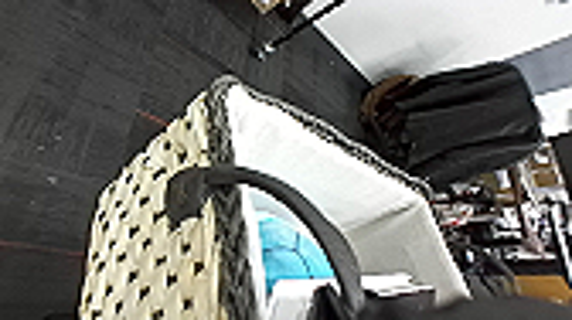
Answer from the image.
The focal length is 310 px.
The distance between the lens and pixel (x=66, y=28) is 845mm.
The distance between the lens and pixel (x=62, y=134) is 786mm.
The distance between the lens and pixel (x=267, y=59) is 1514mm.
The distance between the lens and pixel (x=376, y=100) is 2087mm.
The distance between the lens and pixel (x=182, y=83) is 1104mm.
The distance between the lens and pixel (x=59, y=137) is 778mm.
